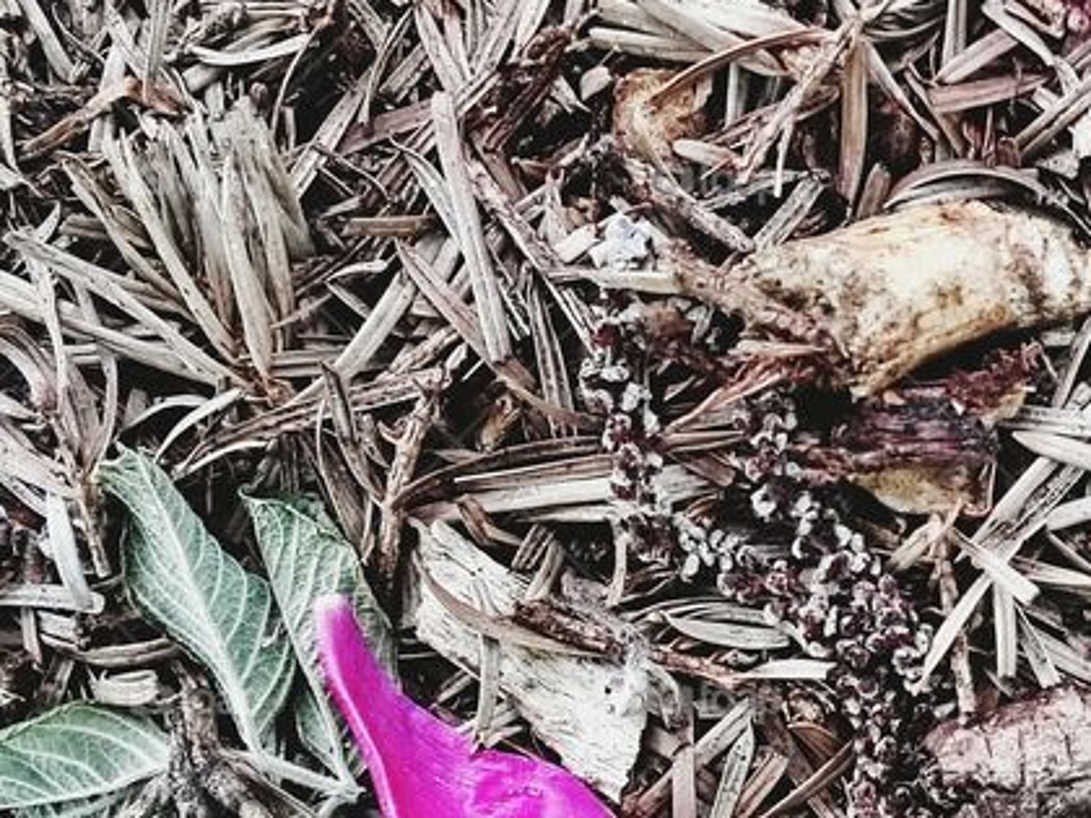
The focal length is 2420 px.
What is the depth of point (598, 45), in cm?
20.8
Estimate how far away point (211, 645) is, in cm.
20.4
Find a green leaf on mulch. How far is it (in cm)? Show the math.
Position in the image: (201, 595)
Edges: (112, 455), (274, 731)
Span in the image = √((274 - 112)² + (731 - 455)²) = 320 px
Real span ≈ 2.7 cm
Distance from the camera = focal length × real span / span in the image = 2420 × 2.7 / 320 = 20.4 cm
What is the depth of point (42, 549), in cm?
21.1
